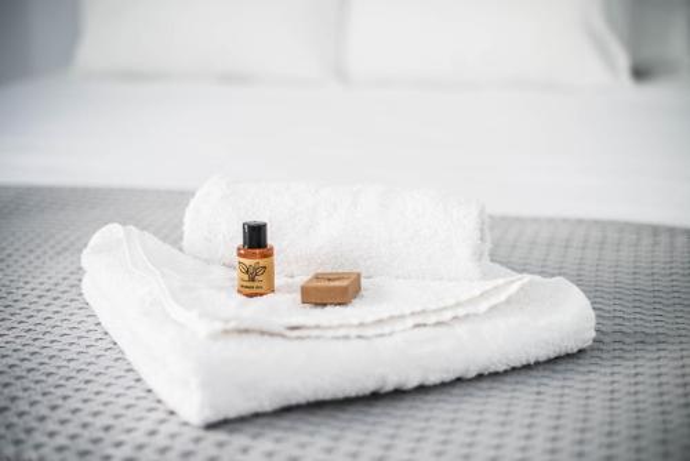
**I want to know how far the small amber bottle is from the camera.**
~1.164 meters

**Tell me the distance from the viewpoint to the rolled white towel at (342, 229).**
~1.229 meters

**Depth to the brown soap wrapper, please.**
~1.128 meters

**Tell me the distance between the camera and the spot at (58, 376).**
~1.111 meters

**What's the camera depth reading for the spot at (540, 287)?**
~1.192 meters

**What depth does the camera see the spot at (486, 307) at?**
~1.126 meters

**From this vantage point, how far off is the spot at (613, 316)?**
~1.243 meters

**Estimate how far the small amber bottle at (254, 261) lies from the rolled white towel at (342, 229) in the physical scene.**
~0.102 meters

